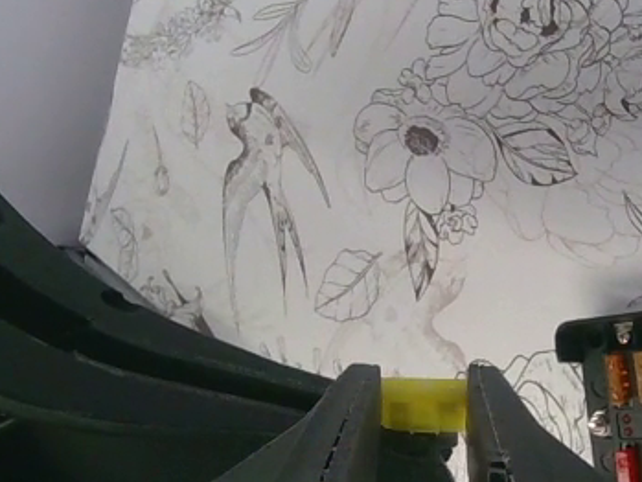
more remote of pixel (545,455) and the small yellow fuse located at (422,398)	the small yellow fuse located at (422,398)
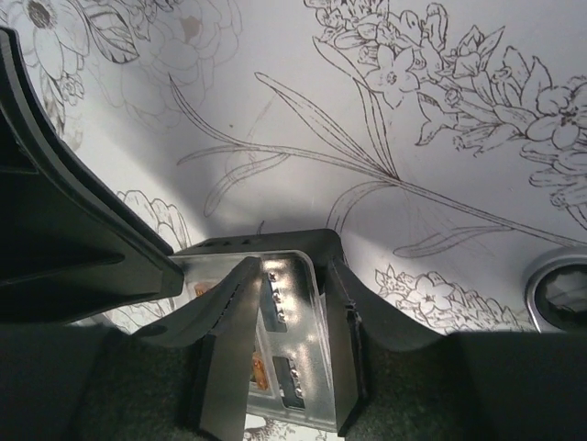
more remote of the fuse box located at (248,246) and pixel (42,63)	pixel (42,63)
